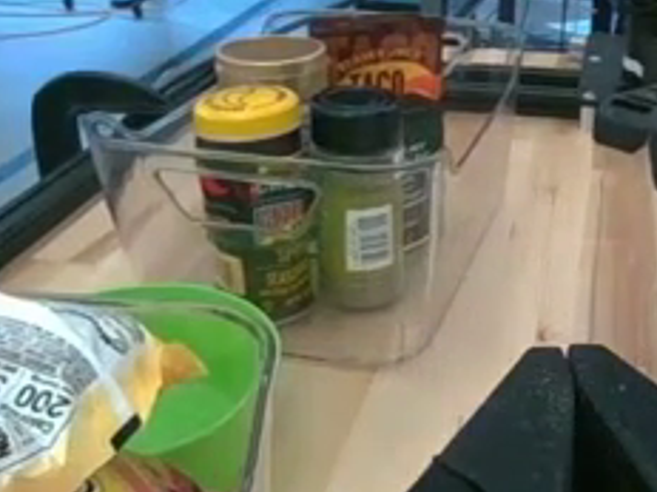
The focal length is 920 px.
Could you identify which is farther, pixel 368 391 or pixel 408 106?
pixel 408 106

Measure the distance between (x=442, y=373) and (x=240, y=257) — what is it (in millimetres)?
112

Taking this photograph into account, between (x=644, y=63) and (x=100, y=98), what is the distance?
410 mm

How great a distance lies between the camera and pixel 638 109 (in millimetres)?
408

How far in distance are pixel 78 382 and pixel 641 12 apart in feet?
1.853

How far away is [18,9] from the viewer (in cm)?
456.5

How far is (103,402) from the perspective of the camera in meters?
0.243

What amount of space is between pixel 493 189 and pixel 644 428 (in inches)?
21.10

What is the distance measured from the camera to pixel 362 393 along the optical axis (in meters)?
0.420

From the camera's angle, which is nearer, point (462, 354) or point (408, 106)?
point (462, 354)

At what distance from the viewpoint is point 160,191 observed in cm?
47.1

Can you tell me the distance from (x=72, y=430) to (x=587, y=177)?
0.473 meters

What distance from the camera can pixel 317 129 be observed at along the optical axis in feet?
1.464

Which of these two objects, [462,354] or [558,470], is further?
[462,354]

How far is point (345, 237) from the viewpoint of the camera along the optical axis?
1.504 feet

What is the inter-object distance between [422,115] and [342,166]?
0.095 meters

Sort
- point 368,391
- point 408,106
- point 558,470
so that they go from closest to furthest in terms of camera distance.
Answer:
point 558,470 < point 368,391 < point 408,106

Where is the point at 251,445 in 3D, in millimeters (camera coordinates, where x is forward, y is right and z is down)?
(346, -26, 72)

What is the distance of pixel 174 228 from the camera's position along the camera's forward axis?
0.477m

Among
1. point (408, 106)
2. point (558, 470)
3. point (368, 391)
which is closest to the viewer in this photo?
point (558, 470)

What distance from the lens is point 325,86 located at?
0.511m

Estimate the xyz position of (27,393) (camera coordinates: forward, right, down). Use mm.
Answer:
(224, -67, 33)

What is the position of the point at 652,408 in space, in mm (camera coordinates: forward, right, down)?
(83, 30, 15)
